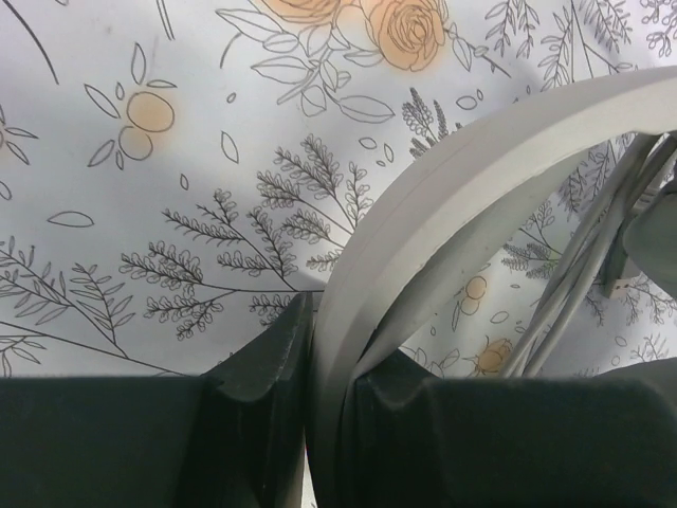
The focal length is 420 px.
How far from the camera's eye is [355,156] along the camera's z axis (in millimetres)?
144

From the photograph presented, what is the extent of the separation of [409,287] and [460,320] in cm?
10.2

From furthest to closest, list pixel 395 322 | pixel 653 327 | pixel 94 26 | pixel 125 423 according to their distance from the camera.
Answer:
1. pixel 653 327
2. pixel 94 26
3. pixel 395 322
4. pixel 125 423

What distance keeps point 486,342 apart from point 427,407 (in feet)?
0.541

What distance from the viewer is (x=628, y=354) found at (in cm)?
22.3

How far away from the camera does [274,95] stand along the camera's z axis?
5.15 inches

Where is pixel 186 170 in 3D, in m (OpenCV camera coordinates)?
(-0.044, -0.027, 0.128)

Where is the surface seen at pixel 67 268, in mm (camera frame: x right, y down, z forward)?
(-79, 3, 124)

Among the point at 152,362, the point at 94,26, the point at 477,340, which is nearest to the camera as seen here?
the point at 94,26

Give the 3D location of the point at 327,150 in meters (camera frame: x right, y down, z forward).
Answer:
(-0.001, -0.036, 0.141)

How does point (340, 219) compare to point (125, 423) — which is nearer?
point (125, 423)

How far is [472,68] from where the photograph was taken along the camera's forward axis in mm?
151

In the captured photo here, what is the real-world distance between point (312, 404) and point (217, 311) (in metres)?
0.063

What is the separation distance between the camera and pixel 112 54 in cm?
11.4

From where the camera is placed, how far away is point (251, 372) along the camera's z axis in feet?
0.256

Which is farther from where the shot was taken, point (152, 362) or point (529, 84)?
point (529, 84)

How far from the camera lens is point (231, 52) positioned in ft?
0.406

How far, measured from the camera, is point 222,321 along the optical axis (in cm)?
14.4

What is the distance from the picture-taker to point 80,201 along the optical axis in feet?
0.396

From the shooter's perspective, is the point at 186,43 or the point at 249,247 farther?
the point at 249,247

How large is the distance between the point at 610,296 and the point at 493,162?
17.7cm

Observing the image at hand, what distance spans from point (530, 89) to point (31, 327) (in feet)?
0.635

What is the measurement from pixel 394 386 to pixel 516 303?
0.134 metres
